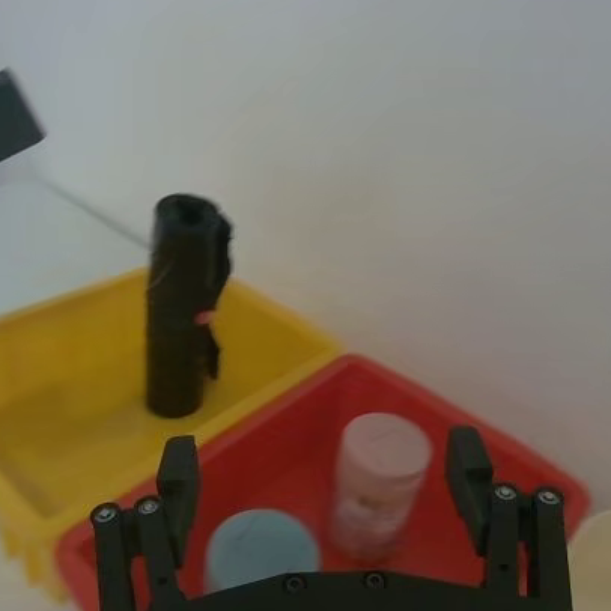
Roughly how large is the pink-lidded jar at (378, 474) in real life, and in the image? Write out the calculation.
Real size ≈ 8.8 cm
Opposite edges: (355, 558), (395, 416)
Apparent size = √((395 − 355)² + (558 − 416)²) = 148 px
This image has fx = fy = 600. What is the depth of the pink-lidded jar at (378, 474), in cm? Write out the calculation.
Distance = focal length × real size ÷ apparent size = 600 × 8.8 ÷ 148 = 35.7 cm
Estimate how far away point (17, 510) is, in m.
0.277
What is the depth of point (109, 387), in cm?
45.5
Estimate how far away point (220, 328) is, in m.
0.493
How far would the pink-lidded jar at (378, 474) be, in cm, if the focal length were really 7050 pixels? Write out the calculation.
Distance = focal length × real size ÷ apparent size = 7050 × 8.8 ÷ 148 = 419.2 cm
